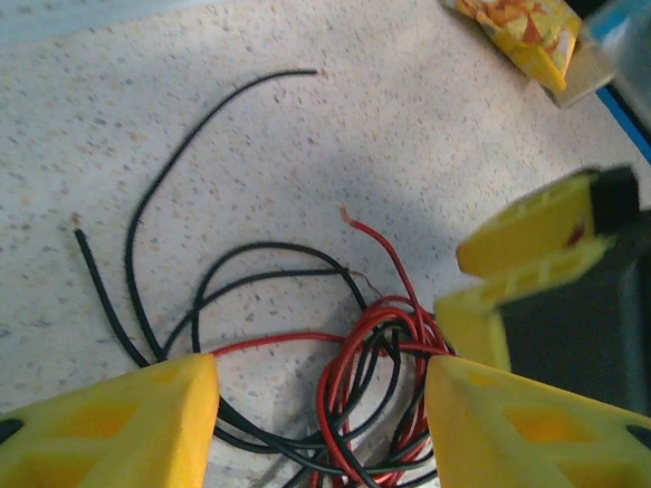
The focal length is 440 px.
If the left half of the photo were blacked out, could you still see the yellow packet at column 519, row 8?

Yes.

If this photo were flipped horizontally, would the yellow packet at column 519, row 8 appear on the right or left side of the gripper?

Left.

